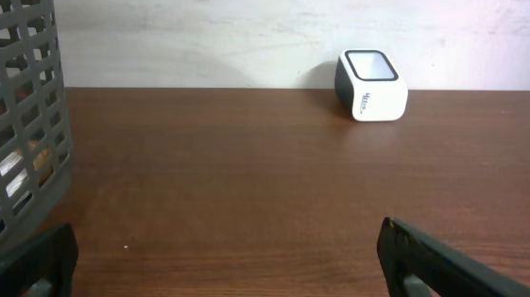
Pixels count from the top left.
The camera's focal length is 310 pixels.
**Right or left: which way to slide the gripper toward the grey basket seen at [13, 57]?**
Left.

**Determine the vertical component, in the gripper camera image, of the grey basket's offset from the gripper's pointing line.**
Up: 0.017 m.

